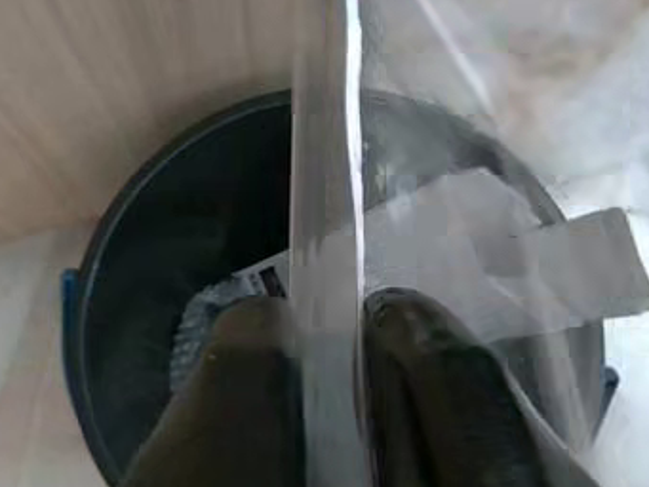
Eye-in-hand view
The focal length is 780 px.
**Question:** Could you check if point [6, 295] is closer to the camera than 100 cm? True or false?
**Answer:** true

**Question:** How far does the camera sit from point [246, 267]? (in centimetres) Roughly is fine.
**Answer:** 61 cm

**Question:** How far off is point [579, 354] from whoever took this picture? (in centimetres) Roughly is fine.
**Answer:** 46 cm

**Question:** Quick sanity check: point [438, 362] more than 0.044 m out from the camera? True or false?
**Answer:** true

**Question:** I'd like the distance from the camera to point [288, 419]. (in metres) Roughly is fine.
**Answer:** 0.07 m

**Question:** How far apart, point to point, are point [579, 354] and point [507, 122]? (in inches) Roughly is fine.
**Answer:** 15 in

